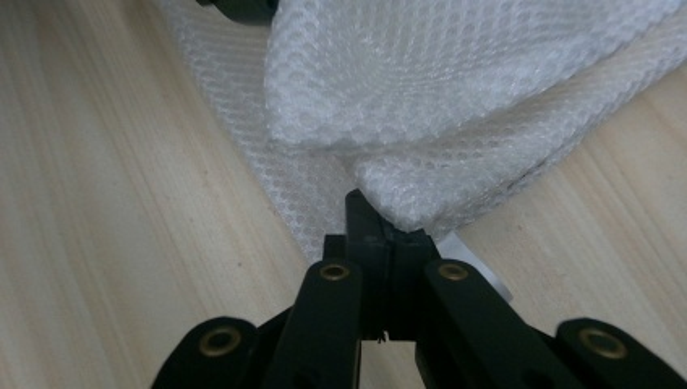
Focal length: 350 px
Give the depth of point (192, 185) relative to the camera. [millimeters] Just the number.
128

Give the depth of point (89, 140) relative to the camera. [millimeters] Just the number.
132

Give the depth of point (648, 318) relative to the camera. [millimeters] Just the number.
115

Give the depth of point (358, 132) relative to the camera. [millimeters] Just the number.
68

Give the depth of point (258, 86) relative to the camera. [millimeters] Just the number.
117

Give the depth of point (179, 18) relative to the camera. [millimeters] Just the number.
135

